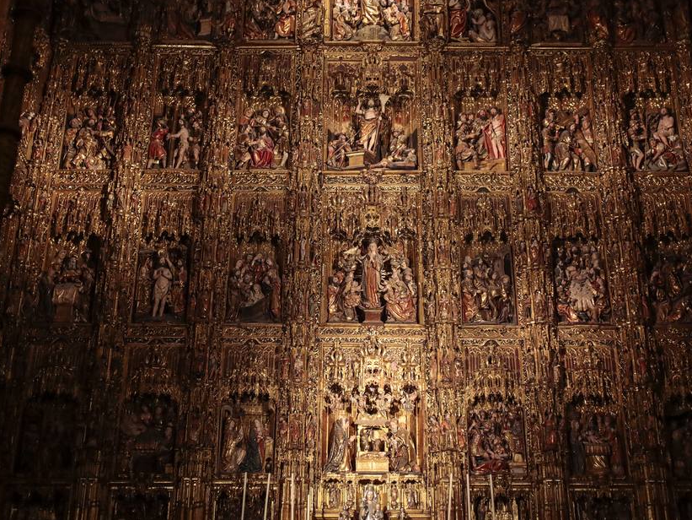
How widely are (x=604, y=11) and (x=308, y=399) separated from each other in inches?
280

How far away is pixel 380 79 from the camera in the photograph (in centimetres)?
1379

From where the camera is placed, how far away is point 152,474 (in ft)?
39.0

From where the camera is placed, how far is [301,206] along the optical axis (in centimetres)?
1304

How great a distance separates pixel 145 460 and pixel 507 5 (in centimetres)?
818

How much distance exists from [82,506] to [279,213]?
4441 mm

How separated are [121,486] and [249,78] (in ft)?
19.2

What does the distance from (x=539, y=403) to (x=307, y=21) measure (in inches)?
254

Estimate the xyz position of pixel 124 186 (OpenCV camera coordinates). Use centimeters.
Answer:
(-298, -98, 1299)

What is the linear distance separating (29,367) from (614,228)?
7761 mm

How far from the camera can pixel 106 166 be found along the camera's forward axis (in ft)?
43.5

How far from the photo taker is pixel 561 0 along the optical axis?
46.2 feet

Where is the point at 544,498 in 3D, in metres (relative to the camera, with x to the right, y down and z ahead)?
(2.40, 2.87, 11.56)

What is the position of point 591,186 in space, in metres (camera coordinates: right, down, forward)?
(3.35, -1.00, 13.03)

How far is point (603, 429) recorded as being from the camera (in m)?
11.9

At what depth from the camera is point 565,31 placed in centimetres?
1392

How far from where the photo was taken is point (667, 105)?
1345 cm

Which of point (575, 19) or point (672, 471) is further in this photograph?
point (575, 19)

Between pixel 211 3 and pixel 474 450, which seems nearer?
pixel 474 450

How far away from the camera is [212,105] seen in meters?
13.6
